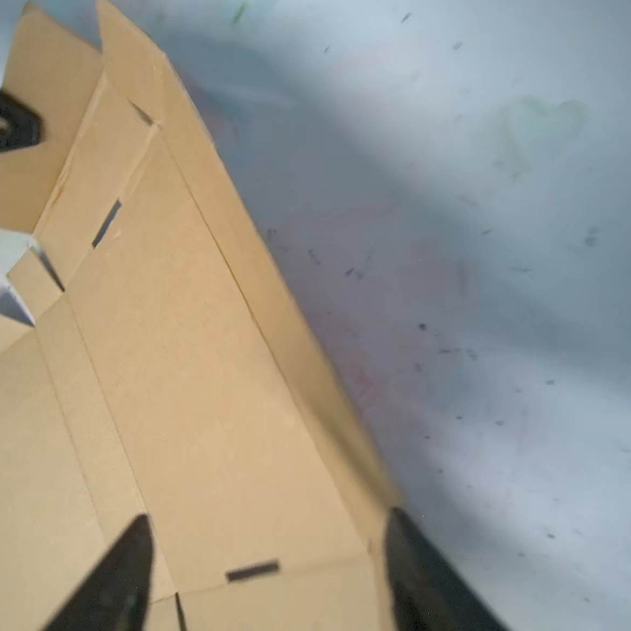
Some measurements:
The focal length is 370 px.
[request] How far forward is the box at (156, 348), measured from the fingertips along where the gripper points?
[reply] 12.6 cm in the pointing direction.
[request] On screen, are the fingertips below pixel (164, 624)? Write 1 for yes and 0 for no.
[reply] 0.
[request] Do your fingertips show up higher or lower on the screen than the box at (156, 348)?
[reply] In the image, the fingertips appear lower than the box at (156, 348).
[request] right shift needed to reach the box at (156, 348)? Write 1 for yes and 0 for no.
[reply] 0
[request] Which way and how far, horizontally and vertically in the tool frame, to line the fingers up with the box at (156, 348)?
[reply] Move 6.2 cm left and 2.4 cm down.
